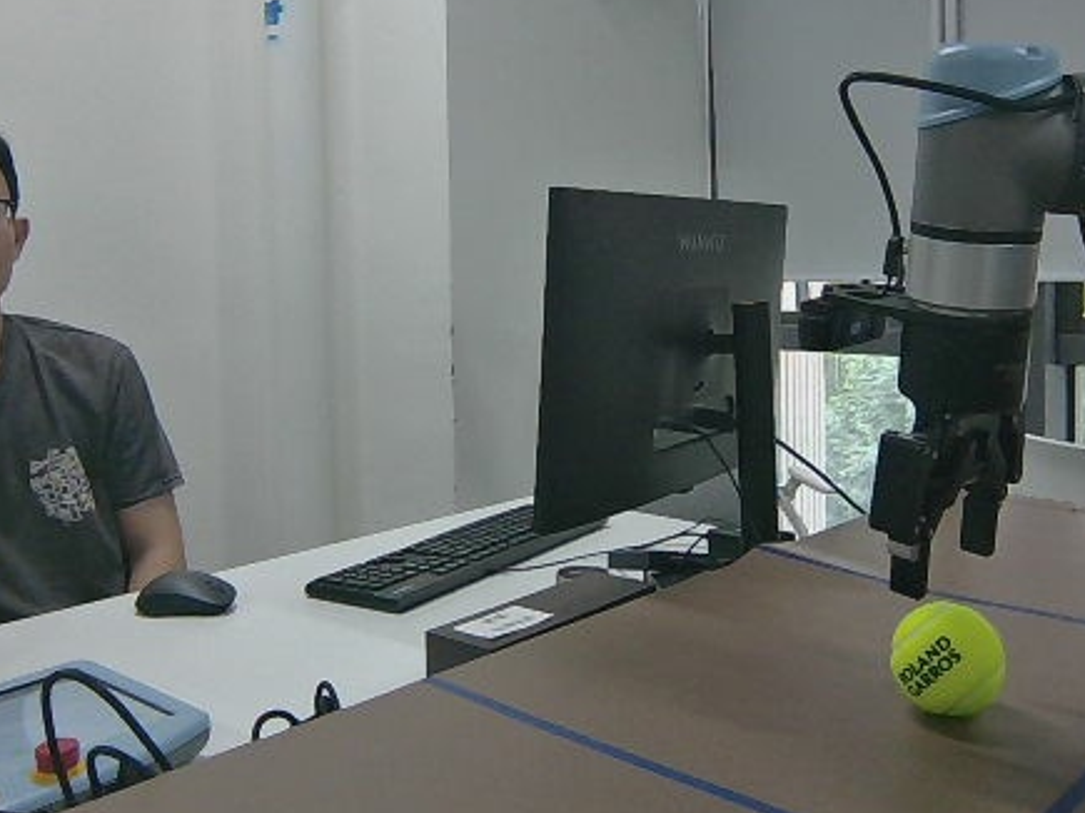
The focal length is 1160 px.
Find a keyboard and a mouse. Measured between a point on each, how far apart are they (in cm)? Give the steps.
Keyboard: pixel (410, 574), depth ~ 133.7 cm
Mouse: pixel (183, 592), depth ~ 125.3 cm
Offset across the image ~ 23.1 cm
Depth offset = 133.7 - 125.3 = 8.4 cm
Straight-line distance = sqrt(offset across the image**2 + depth offset**2) = sqrt(23.1**2 + 8.4**2) = 24.6 cm
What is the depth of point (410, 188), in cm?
246.0
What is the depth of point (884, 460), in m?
0.677
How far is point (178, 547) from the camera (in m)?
1.577
